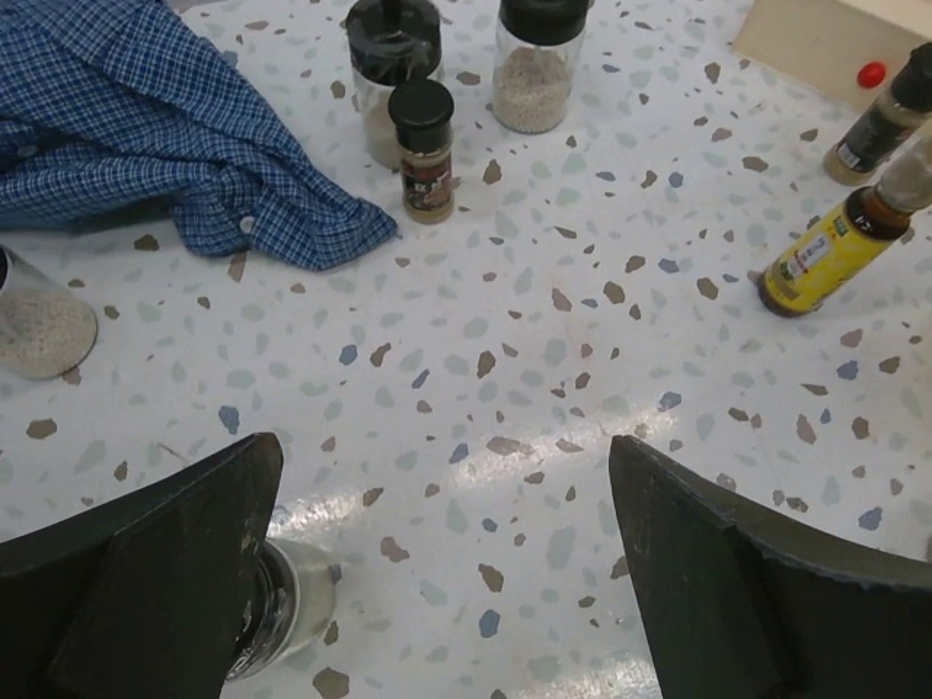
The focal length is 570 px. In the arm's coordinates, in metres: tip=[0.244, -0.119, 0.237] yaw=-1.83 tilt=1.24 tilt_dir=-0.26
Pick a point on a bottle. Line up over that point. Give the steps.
Bottle: at (846, 241)
Going straight down, the gripper lands at: (456, 533)
Offset right in the image ≈ 0.232 m
Offset up in the image ≈ 0.156 m
Image right, in the arm's axes = (cos(yaw), sin(yaw)) = (cos(-1.83), sin(-1.83)) = (-0.256, -0.967)
Image up, in the arm's axes = (-sin(yaw), cos(yaw)) = (0.967, -0.256)
Move = offset right × image right + offset up × image up = 0.232 × (-0.256, -0.967) + 0.156 × (0.967, -0.256) = (0.091, -0.264) m
Target = tip + move = (0.244, -0.119) + (0.091, -0.264) = (0.335, -0.383) m
Length of the move = √(0.091² + (-0.264)²) = 0.279 m
Lined up before moving (within 0.02 m)? 0.279 ≥ 0.02, so no
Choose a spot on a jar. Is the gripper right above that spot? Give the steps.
Jar: at (539, 35)
Going straight down, the gripper lands at: (456, 533)
Offset right in the image ≈ 0.056 m
Offset up in the image ≈ 0.315 m
Image right, in the arm's axes = (cos(yaw), sin(yaw)) = (cos(-1.83), sin(-1.83)) = (-0.256, -0.967)
Image up, in the arm's axes = (-sin(yaw), cos(yaw)) = (0.967, -0.256)
Move = offset right × image right + offset up × image up = 0.056 × (-0.256, -0.967) + 0.315 × (0.967, -0.256) = (0.290, -0.135) m
Target = tip + move = (0.244, -0.119) + (0.290, -0.135) = (0.534, -0.254) m
Length of the move = √(0.290² + (-0.135)²) = 0.320 m
Lined up (within 0.02 m)? 0.320 ≥ 0.02, so no
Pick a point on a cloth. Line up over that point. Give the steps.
Cloth: at (124, 109)
Going straight down, the gripper lands at: (456, 533)
Offset right in the image ≈ -0.235 m
Offset up in the image ≈ 0.279 m
Image right, in the arm's axes = (cos(yaw), sin(yaw)) = (cos(-1.83), sin(-1.83)) = (-0.256, -0.967)
Image up, in the arm's axes = (-sin(yaw), cos(yaw)) = (0.967, -0.256)
Move = offset right × image right + offset up × image up = -0.235 × (-0.256, -0.967) + 0.279 × (0.967, -0.256) = (0.330, 0.156) m
Target = tip + move = (0.244, -0.119) + (0.330, 0.156) = (0.574, 0.037) m
Length of the move = √(0.330² + 0.156²) = 0.365 m
Lined up before moving (within 0.02 m)? 0.365 ≥ 0.02, so no
